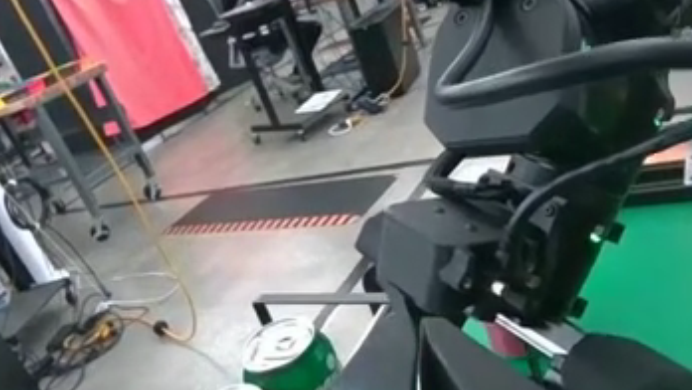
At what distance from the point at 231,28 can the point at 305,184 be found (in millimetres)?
1382

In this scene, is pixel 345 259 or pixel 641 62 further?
pixel 345 259

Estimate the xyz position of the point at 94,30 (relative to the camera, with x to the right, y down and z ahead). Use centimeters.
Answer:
(-205.4, -133.5, 536.2)

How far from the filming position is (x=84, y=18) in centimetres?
531.6

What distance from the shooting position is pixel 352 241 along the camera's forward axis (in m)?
2.889

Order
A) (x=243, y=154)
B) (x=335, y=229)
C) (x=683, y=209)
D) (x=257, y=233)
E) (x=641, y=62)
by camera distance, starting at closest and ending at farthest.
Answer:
(x=641, y=62)
(x=683, y=209)
(x=335, y=229)
(x=257, y=233)
(x=243, y=154)

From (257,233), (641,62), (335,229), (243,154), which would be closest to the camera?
(641,62)

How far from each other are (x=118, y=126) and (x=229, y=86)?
158.9 centimetres

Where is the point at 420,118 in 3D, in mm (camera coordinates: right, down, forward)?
(472, -479, 4098)

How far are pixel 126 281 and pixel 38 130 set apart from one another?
162.2cm

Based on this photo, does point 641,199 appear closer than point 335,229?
Yes

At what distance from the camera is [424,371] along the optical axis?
0.300 feet

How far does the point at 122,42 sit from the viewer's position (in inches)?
216.55

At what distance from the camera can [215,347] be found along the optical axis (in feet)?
8.164

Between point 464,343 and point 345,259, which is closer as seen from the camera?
point 464,343

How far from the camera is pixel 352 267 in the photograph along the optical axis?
267.8 centimetres

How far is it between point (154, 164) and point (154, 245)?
5.680ft

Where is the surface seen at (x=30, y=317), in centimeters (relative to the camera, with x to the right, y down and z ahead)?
(-153.1, 59.6, 311.4)

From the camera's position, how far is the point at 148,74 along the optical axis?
18.552 ft

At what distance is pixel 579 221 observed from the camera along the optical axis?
0.283 m

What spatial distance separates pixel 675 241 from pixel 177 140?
5.469 m

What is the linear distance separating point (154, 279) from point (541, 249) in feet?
10.552

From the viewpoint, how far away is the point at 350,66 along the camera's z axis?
16.895 feet
